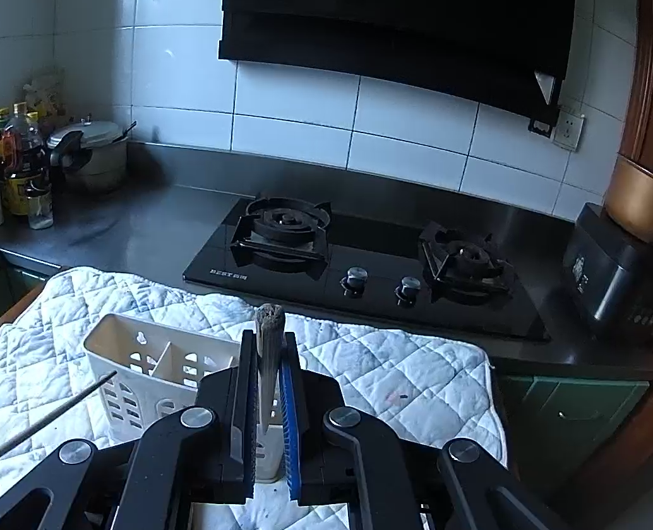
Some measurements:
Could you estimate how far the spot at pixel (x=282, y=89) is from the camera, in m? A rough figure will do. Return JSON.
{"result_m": 0.94}
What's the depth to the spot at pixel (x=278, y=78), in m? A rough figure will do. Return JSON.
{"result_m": 0.93}
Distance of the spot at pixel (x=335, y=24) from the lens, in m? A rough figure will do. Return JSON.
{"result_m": 0.80}
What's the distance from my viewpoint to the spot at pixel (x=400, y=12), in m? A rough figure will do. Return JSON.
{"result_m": 0.75}
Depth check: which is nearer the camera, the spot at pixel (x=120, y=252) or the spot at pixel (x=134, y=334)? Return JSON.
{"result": "spot at pixel (x=134, y=334)"}
